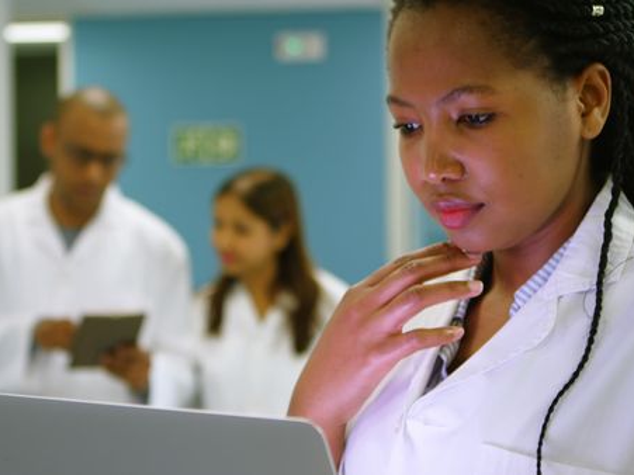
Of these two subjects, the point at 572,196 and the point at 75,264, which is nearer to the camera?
the point at 572,196

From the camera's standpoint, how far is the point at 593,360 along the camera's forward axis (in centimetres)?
86

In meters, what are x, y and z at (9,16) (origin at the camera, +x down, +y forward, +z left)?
(-0.77, 3.51, 1.07)

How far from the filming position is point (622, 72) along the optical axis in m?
0.91

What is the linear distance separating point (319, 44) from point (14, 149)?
2482 millimetres

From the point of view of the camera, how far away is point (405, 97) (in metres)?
0.91

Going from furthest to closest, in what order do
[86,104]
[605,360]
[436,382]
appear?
[86,104]
[436,382]
[605,360]

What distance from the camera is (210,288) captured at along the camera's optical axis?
273 centimetres

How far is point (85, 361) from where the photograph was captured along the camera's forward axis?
2295 millimetres

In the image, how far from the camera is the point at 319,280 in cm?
267

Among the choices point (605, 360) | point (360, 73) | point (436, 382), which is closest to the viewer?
point (605, 360)

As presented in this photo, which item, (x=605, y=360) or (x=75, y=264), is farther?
(x=75, y=264)

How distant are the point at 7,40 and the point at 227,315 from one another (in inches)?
58.8

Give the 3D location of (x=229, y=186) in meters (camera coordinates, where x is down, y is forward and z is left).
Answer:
(-0.14, 2.77, 0.24)

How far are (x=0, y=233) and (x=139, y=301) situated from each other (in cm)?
39

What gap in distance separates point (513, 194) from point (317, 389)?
0.97ft

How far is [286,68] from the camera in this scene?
4.29 metres

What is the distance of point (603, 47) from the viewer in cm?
89

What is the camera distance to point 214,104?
433 centimetres

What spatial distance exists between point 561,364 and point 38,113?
18.3 ft

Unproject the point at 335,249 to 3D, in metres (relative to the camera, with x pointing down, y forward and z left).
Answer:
(0.05, 4.29, -0.08)

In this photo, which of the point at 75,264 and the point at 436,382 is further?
the point at 75,264

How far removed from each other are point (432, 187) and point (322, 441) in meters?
0.32
